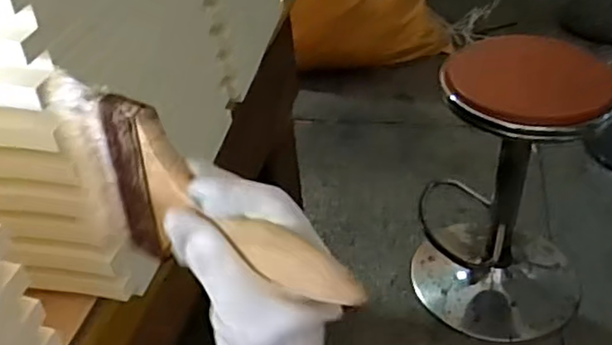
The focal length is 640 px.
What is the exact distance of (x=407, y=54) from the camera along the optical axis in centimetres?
217.1

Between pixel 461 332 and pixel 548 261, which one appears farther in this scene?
pixel 548 261

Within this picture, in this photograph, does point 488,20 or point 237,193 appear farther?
point 488,20

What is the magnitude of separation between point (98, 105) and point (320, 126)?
1.741 m

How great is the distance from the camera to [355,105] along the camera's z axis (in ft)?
6.780

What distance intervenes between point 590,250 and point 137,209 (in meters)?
1.334

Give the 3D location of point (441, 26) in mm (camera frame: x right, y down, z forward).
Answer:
(490, -527, 2347)

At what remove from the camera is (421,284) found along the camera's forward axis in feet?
4.964

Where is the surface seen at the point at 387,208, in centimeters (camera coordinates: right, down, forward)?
(21.4, 9.4, 169.5)

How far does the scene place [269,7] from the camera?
2.865ft

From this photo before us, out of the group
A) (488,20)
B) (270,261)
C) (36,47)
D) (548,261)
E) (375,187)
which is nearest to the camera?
(270,261)

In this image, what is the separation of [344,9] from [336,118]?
1.128 ft

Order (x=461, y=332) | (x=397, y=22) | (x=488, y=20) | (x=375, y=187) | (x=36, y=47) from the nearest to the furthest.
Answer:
(x=36, y=47) < (x=461, y=332) < (x=375, y=187) < (x=397, y=22) < (x=488, y=20)

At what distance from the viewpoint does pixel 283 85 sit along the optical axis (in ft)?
3.945

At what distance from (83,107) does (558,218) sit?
1443mm

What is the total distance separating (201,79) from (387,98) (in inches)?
59.52

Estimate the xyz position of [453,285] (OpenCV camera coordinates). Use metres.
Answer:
(0.337, 0.259, 1.489)

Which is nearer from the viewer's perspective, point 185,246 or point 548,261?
point 185,246

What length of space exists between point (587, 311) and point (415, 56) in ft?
3.411

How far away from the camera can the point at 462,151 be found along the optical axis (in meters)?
1.929

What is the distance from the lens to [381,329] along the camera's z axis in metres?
1.402

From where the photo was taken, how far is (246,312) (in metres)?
0.316

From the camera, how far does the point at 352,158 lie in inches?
75.15
